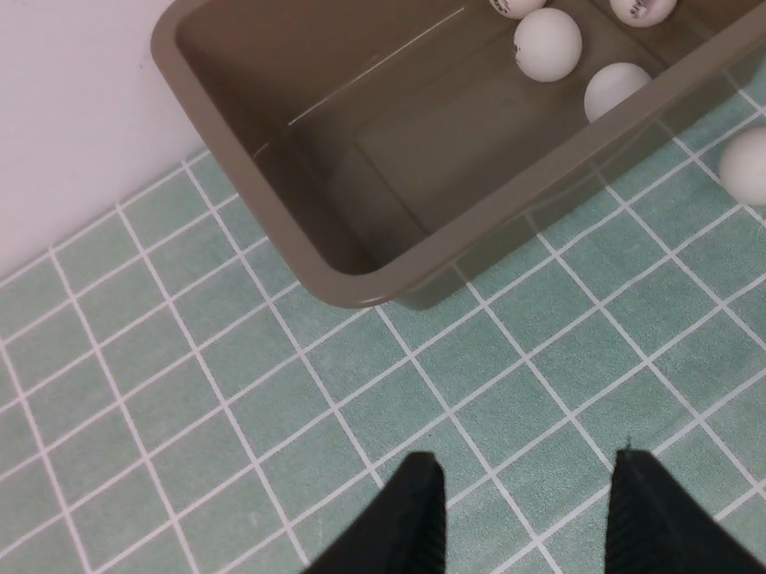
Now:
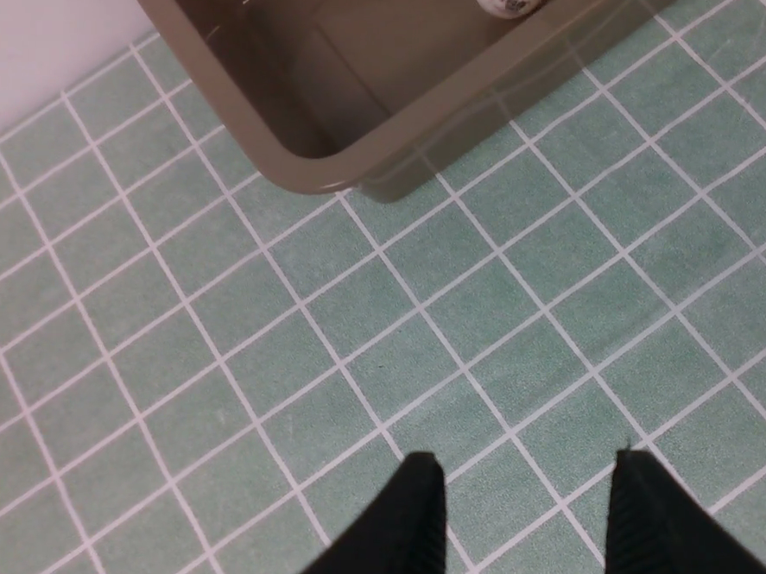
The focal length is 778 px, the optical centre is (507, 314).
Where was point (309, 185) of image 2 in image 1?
[350, 299]
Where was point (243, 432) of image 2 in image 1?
[275, 535]
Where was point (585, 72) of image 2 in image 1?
[607, 190]
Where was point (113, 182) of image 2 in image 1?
[161, 289]
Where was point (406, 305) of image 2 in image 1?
[436, 409]
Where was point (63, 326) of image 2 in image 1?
[106, 427]
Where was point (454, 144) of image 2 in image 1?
[485, 257]
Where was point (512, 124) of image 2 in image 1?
[539, 237]
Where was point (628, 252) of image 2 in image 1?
[651, 360]
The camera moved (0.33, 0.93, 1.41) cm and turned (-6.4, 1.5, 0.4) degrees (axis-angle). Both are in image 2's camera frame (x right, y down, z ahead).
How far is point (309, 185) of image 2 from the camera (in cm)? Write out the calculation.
In image 1: (350, 299)
Lens distortion: small
With the camera's turn undone = (350, 299) rotated by (6.4, -1.5, -0.4) degrees = (327, 212)
Disparity in y = 212 - 185 = 27 px
Pixels from centre = 212 - 314 = -102 px
Depth = (focal length · move down - pixels from centre · move ahead) / disparity = (778 · 0.93 - (-102) · 1.41) / 27 = (723.54 - (-143.82)) / 27 = 867.36 / 27 = 32.1 cm
